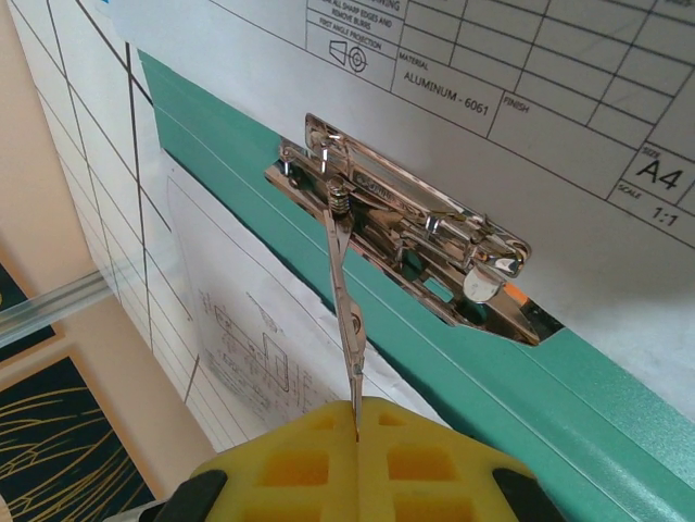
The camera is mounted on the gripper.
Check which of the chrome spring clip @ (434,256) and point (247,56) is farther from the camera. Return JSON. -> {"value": "point (247,56)"}
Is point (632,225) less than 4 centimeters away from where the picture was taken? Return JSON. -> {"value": false}
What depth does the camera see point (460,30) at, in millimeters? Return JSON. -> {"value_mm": 79}
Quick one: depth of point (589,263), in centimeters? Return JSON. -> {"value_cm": 8.2}
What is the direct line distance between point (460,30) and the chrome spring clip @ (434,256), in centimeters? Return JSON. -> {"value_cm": 5.3}
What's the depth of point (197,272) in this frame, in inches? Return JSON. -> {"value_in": 11.2}
